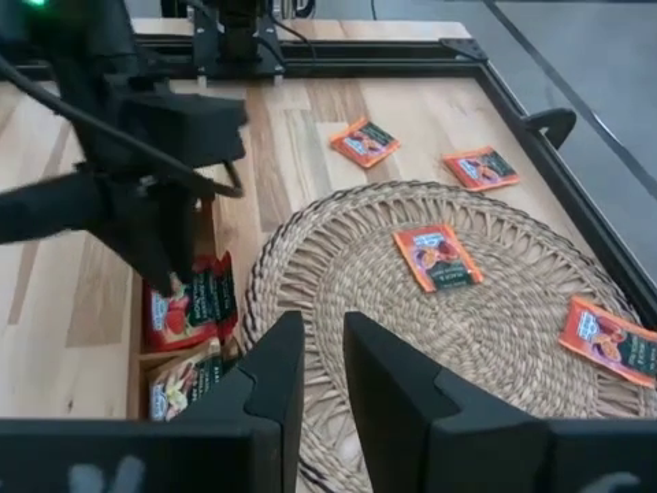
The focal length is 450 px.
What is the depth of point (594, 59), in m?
2.584
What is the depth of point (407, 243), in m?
0.459
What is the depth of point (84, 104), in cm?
26.3
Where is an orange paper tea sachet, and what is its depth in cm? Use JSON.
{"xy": [617, 344], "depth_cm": 39.7}
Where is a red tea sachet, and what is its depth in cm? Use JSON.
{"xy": [363, 143], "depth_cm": 55.9}
